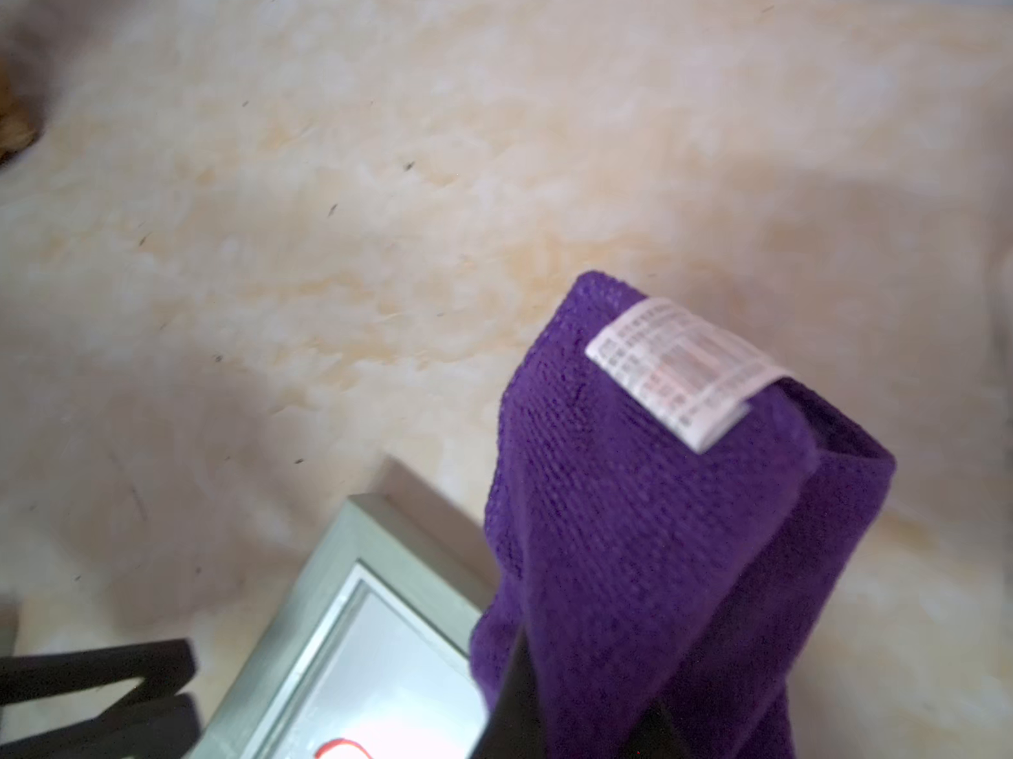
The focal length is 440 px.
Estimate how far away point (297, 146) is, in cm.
26.8
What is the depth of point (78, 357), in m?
0.26
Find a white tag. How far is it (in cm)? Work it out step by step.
Pixel: (686, 366)
Endpoints: (645, 407), (717, 327)
Size in pixels = √((717 − 645)² + (407 − 327)²) = 108 px
Real size ≈ 1.8 cm
Distance from the camera = focal length × real size ÷ size in pixels = 440 × 1.8 ÷ 108 = 7.3 cm
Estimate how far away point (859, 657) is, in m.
0.16
